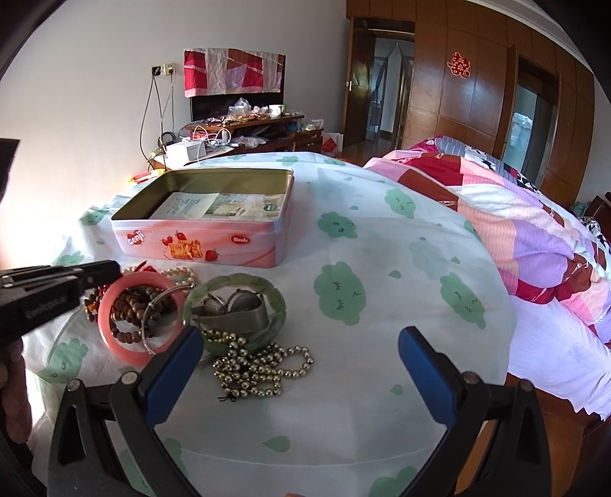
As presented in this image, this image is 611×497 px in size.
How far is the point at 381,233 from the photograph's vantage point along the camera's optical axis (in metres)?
0.262

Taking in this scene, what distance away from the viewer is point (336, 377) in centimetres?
13.3

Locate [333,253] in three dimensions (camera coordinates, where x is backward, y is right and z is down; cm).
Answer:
(-23.2, 3.5, -0.7)

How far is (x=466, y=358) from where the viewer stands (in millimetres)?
131

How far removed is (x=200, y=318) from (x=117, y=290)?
0.086 m

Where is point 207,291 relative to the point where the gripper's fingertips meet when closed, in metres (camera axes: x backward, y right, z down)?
(-0.014, -0.060, -0.017)

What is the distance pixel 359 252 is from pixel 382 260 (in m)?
0.025

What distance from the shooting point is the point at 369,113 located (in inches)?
130.85

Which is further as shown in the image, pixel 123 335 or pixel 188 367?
pixel 123 335

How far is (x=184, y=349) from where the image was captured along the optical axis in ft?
0.279

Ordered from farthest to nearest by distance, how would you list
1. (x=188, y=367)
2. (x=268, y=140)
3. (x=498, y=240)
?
(x=268, y=140), (x=498, y=240), (x=188, y=367)

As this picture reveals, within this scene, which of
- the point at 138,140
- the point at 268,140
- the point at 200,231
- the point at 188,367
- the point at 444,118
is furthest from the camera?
the point at 444,118

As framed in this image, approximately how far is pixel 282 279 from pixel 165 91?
1630 mm

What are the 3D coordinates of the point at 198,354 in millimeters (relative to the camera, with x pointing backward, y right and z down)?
(-95, -46, 44)

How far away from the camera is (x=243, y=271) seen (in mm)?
211

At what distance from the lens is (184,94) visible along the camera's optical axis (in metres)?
1.144

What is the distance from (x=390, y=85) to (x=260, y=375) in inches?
211.69

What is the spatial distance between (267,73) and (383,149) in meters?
2.565

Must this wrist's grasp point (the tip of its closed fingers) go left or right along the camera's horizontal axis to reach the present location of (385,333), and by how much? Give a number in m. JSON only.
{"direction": "right", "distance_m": 0.063}

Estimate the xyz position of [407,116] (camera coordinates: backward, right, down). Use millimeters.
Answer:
(-2328, 1392, -1832)

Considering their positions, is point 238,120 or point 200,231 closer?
point 200,231

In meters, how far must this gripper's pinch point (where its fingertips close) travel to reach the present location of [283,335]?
0.037

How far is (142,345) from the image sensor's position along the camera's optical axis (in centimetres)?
14.0

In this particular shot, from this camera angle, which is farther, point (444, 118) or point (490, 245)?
point (444, 118)

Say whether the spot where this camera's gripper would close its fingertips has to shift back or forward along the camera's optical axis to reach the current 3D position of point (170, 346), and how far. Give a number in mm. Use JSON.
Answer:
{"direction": "back", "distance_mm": 47}

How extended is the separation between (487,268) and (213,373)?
0.987 feet

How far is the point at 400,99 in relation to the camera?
356.4 centimetres
